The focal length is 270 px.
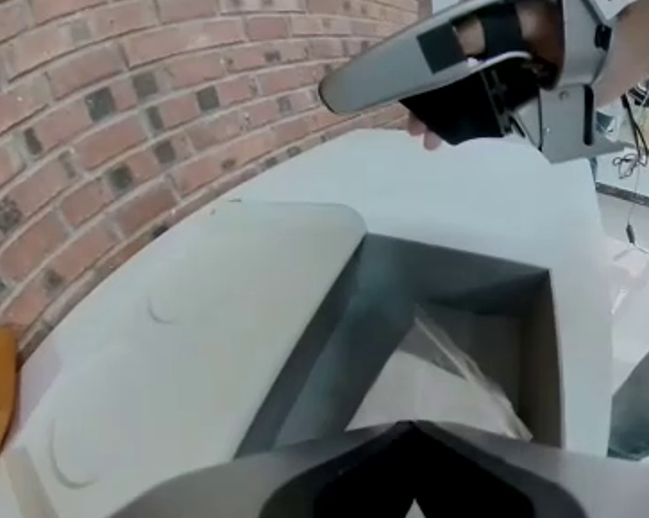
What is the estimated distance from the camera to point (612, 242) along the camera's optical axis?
1080 mm

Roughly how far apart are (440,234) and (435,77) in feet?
0.644

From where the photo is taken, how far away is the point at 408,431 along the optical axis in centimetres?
8.7

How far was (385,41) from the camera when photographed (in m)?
0.115

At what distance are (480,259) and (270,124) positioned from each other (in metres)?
0.594

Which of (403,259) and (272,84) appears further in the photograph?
(272,84)

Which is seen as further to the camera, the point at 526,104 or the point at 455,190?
the point at 455,190

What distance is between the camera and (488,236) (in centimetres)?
26.3

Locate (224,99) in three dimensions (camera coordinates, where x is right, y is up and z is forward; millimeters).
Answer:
(-209, 309, 517)

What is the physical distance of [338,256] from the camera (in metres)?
0.173

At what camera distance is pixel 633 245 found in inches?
38.98

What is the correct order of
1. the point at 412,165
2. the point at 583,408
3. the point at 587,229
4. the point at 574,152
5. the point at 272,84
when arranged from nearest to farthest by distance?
the point at 583,408, the point at 574,152, the point at 587,229, the point at 412,165, the point at 272,84

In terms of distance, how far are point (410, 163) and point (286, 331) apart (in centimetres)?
44.6

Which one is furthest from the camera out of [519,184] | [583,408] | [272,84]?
[272,84]

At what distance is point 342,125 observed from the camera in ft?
2.583

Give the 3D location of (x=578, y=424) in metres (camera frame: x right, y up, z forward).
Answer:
(0.146, -0.100, 0.095)

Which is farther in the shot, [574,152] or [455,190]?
[455,190]

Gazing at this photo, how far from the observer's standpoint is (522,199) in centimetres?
31.0

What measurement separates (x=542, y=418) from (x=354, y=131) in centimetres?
81.8

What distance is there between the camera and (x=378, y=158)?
0.540 m

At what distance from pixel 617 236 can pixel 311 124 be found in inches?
77.45

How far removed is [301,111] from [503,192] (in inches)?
20.80

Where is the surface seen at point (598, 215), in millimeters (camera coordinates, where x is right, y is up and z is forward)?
(355, 74, 241)
